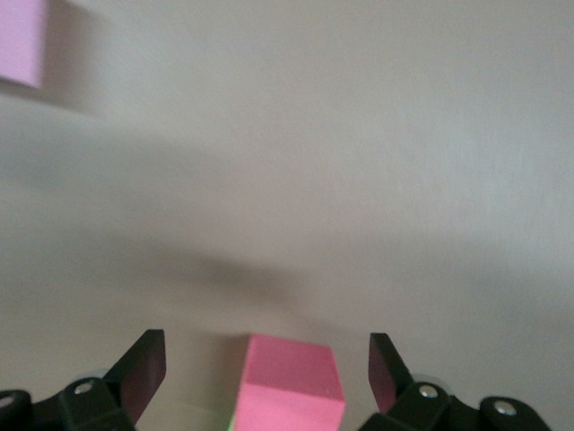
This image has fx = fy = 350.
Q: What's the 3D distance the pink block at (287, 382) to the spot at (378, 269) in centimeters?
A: Around 9.8cm
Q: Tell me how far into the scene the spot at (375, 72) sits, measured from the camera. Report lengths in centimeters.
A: Around 22.2cm
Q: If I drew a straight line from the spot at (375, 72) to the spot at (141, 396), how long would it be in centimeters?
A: Around 21.6cm
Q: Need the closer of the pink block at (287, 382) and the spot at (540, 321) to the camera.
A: The pink block at (287, 382)
